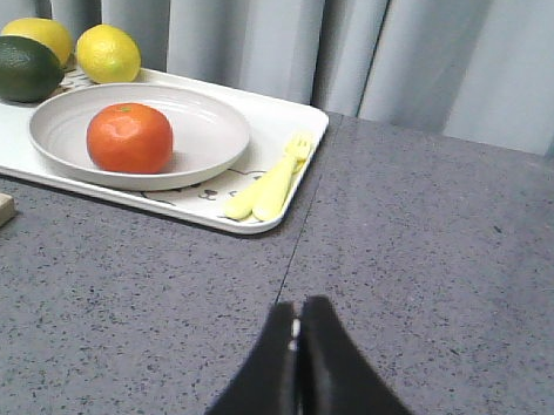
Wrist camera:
> Which is nearest the camera out of the spot at 382,61 and the spot at 151,367?
spot at 151,367
> need distance the spot at 132,366 to the spot at 382,61
I need it in m.
0.462
> Length of the straight line joining the spot at 134,212 and the spot at 151,367? I need it in m.
0.164
> Which of these two is further from the camera: the spot at 522,293, the spot at 160,346?
spot at 522,293
> The spot at 356,53 closer than 0.32 m to the lens?
no
> How far does the spot at 134,212 lie from the point of view of this shot? I need it in m.
0.475
> Kindly provide the distance between the spot at 356,53 and the spot at 522,293. I need it in m.
0.344
